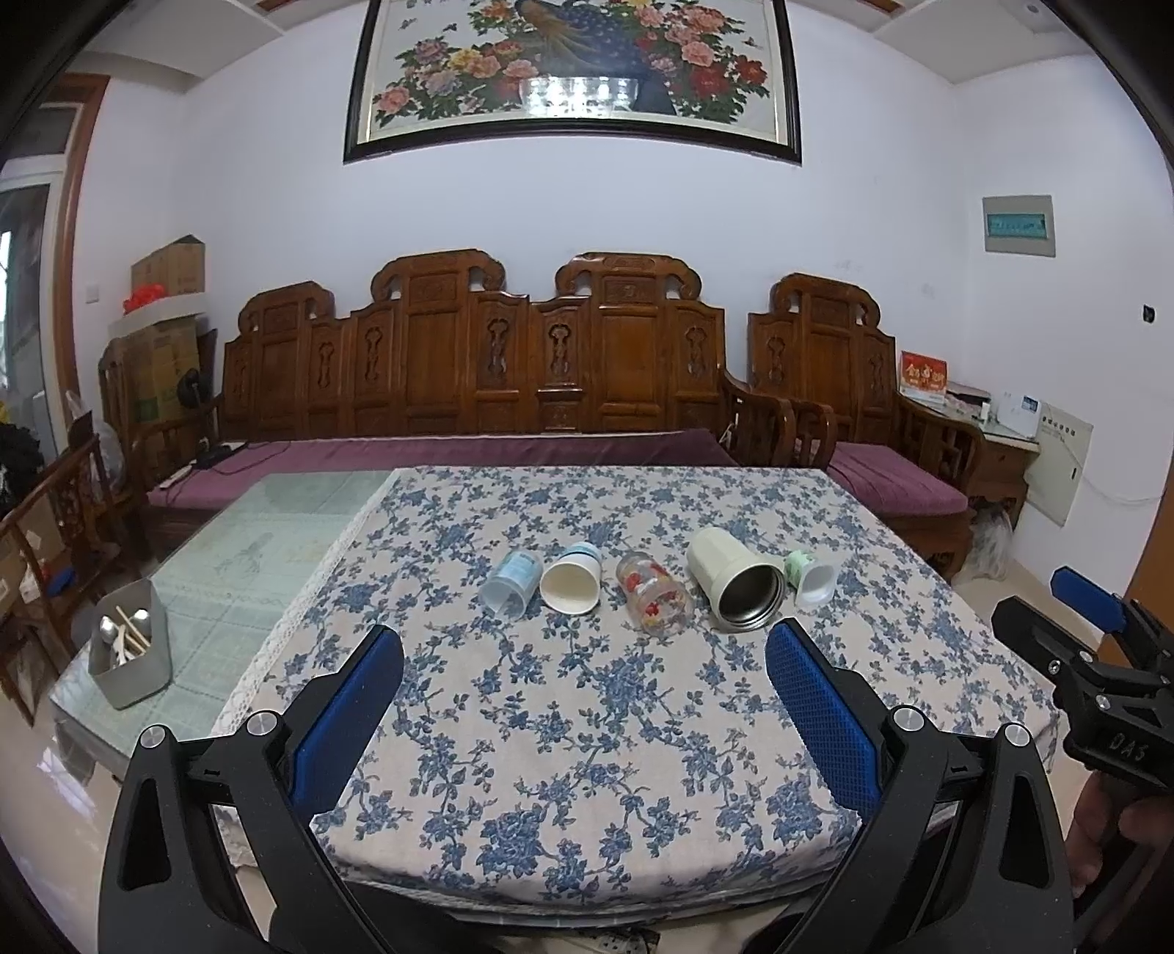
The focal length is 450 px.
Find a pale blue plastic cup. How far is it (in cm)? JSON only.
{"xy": [511, 582], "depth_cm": 50.2}
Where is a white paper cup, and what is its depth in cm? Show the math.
Location: (571, 588)
Endpoints: (541, 579), (601, 579)
Size in pixels = 601 − 541 = 60 px
Physical size ≈ 7.2 cm
Distance from the camera = focal length × physical size ÷ size in pixels = 450 × 7.2 ÷ 60 = 54.0 cm
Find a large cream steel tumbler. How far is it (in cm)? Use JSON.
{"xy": [736, 589], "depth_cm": 51.9}
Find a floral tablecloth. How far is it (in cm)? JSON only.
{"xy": [588, 705], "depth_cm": 40.5}
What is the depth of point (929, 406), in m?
1.407
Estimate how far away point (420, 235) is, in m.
1.411
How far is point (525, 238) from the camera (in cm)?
143.6
